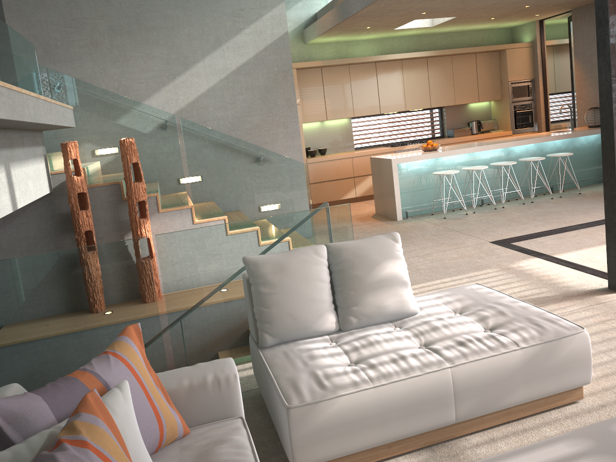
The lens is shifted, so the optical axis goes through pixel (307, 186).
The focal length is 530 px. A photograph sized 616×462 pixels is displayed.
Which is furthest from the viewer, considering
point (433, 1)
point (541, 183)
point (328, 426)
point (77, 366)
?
point (541, 183)

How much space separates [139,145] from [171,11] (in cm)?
214

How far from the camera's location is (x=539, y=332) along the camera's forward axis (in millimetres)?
2668

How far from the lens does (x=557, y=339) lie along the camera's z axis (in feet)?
8.58

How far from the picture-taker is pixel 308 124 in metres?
9.91

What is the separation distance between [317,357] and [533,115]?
928 centimetres

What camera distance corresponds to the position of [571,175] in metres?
8.11

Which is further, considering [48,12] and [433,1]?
[433,1]

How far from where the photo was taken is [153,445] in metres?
1.97

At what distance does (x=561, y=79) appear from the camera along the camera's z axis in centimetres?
1087

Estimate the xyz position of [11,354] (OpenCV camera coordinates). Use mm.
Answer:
(-1793, 1018, 3218)

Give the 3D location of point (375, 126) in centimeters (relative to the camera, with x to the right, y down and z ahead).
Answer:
(132, -117, 1044)

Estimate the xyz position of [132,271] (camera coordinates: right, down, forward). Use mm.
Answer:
(-1111, 540, 3369)

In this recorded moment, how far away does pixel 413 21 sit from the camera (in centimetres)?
928

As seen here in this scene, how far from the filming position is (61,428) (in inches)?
63.2

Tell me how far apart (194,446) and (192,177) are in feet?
12.2

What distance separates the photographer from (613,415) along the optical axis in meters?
2.59

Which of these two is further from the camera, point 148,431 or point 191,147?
point 191,147

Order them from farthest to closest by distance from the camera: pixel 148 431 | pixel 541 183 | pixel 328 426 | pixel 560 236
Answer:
pixel 541 183 → pixel 560 236 → pixel 328 426 → pixel 148 431

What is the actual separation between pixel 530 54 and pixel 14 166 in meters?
9.49

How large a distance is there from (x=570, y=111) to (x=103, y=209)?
23.8 ft

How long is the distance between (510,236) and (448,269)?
4.42 ft
